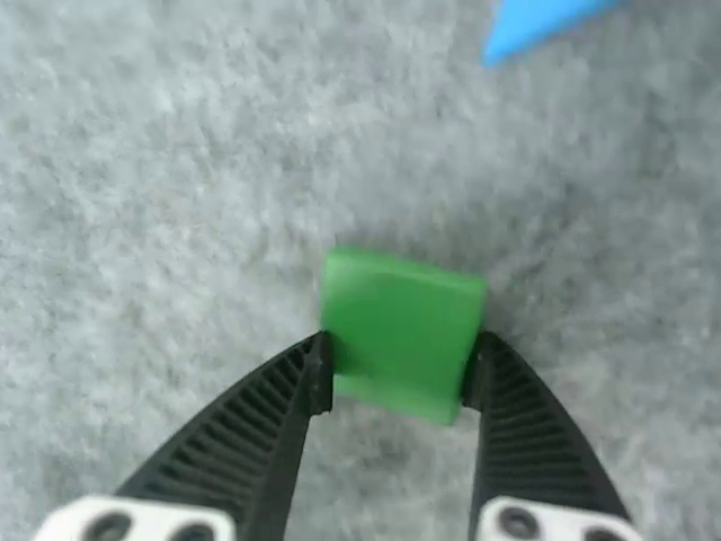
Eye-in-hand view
The green square less wide than 7 cm?
=> yes
